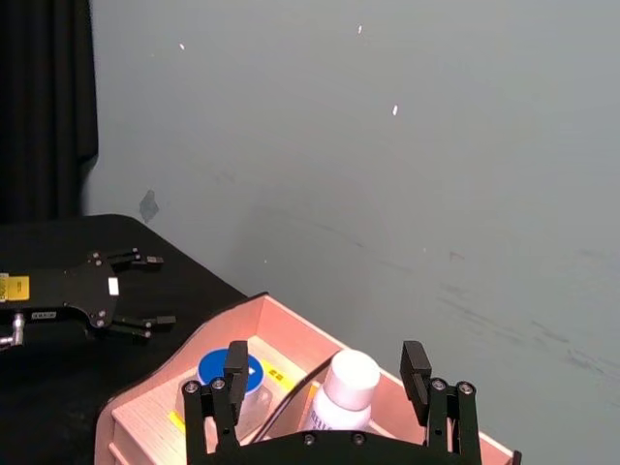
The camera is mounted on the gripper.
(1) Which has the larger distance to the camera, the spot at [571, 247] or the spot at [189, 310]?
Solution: the spot at [189, 310]
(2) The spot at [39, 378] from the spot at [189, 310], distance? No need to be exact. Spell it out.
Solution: two hundred seventeen millimetres
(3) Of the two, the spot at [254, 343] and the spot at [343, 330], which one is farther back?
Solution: the spot at [343, 330]
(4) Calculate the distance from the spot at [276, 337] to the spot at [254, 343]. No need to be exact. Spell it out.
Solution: twenty-seven millimetres
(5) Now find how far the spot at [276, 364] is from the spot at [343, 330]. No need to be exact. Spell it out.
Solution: one hundred eighty-seven millimetres
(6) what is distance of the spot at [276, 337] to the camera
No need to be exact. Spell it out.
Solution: four hundred twenty-two millimetres
